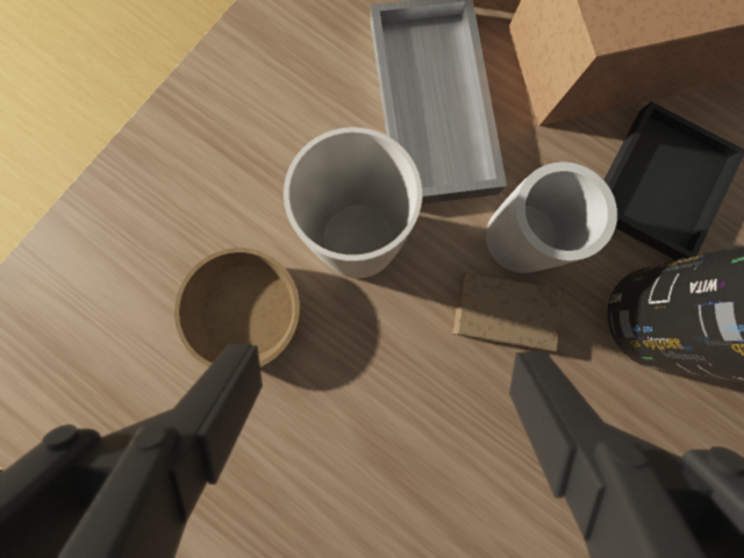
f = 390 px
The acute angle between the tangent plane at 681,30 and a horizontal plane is 1°.
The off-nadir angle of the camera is 8°.
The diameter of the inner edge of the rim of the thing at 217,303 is 2.7 in.
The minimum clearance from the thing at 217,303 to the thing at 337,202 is 0.8 in.
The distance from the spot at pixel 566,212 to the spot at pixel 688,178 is 4.0 in.
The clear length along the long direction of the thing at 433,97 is 5.0 in.
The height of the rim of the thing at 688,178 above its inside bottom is 0.3 in.
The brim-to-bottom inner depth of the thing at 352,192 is 3.4 in.
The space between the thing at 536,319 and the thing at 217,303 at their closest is 3.8 in.
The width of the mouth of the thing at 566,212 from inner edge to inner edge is 1.7 in.
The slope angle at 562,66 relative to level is 90°.
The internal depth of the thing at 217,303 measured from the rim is 0.7 in.
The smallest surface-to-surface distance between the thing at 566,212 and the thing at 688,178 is 0.9 in.
